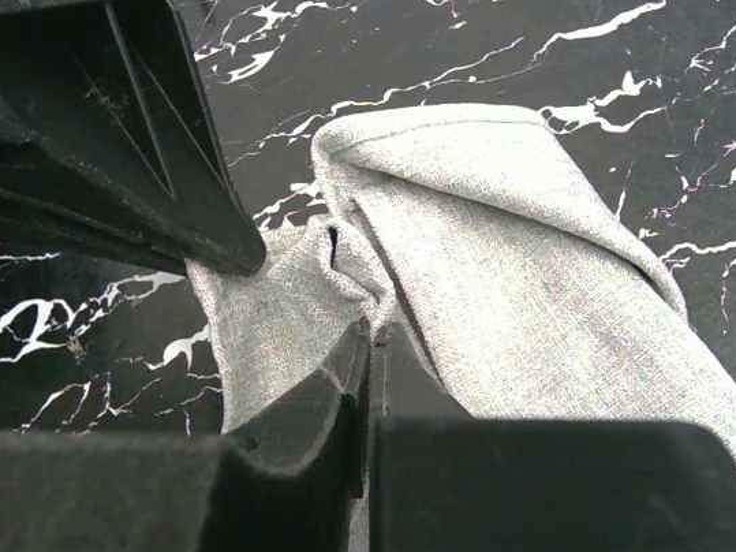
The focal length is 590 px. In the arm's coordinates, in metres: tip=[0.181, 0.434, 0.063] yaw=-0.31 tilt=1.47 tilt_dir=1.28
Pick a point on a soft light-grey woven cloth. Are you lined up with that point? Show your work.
Soft light-grey woven cloth: pixel (469, 245)
Where the gripper would land, going straight down: (405, 401)
Gap right in the image ≈ 0.025 m
Gap up in the image ≈ 0.044 m
Image right, in the arm's axes = (cos(yaw), sin(yaw)) = (cos(-0.31), sin(-0.31)) = (0.952, -0.305)
Image up, in the arm's axes = (-sin(yaw), cos(yaw)) = (0.305, 0.952)
Move = gap right × image right + gap up × image up = 0.025 × (0.952, -0.305) + 0.044 × (0.305, 0.952) = (0.037, 0.034) m
Target = tip + move = (0.181, 0.434) + (0.037, 0.034) = (0.218, 0.468) m
Distance to move = √(0.037² + 0.034²) = 0.050 m
Lined up (within 0.02 m)? 0.050 ≥ 0.02, so no
